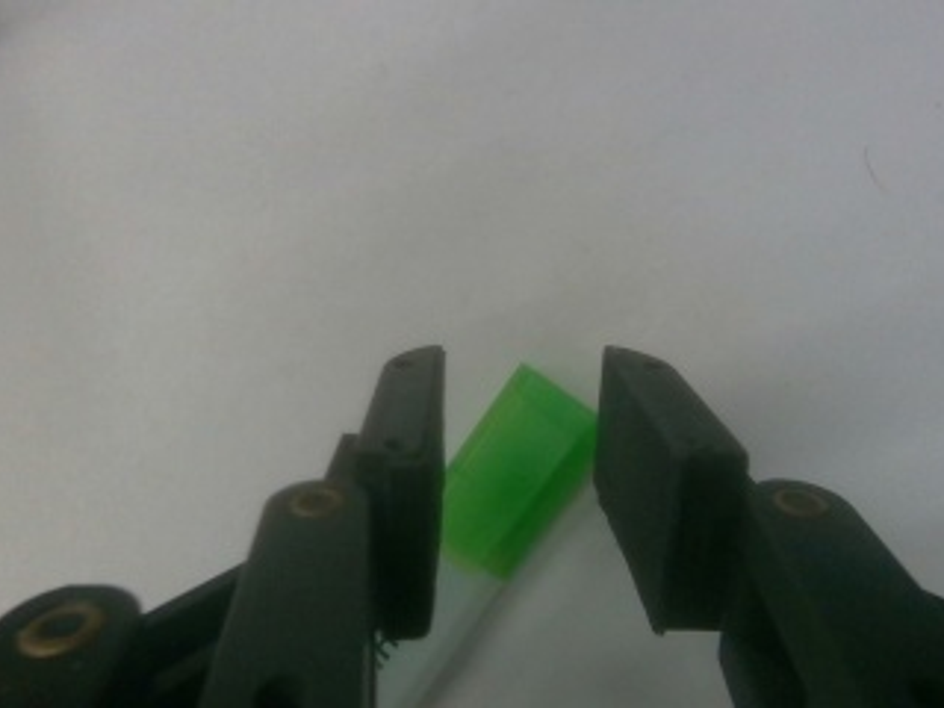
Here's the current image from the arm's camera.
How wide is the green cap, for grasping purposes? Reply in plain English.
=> The true width of the green cap is 2.6 centimeters.
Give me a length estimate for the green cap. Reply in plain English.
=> Judging from the image, the green cap is about 4.4 centimeters long.
